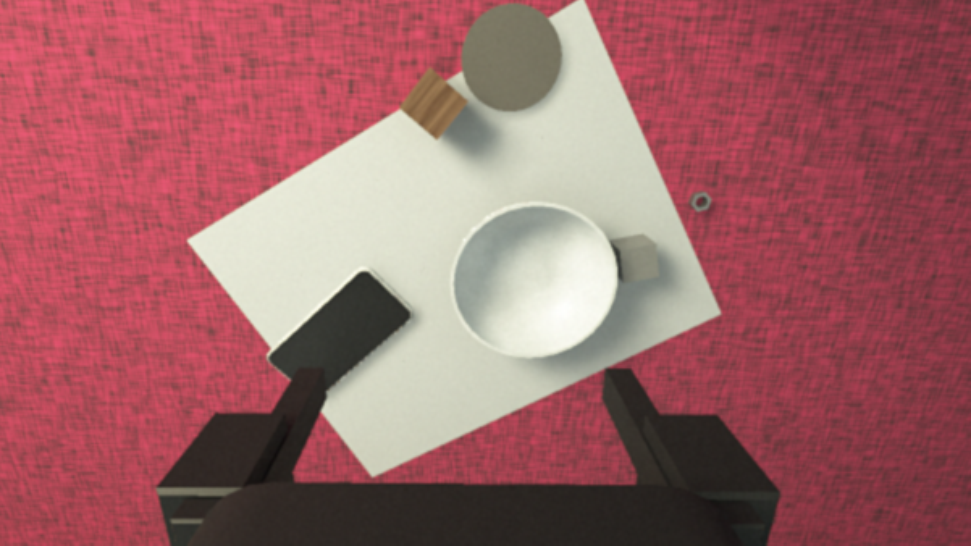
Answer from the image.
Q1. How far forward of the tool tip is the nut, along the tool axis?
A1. 30.6 centimetres

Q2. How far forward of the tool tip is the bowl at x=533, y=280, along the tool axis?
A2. 30.5 centimetres

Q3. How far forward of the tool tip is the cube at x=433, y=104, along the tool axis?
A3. 26.6 centimetres

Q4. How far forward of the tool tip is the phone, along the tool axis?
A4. 30.0 centimetres

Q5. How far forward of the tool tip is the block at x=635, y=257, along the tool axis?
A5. 27.7 centimetres

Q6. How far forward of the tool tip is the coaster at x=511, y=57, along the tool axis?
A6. 30.2 centimetres

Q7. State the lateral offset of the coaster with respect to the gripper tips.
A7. right 4.0 centimetres

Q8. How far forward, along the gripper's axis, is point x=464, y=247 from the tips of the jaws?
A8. 27.3 centimetres

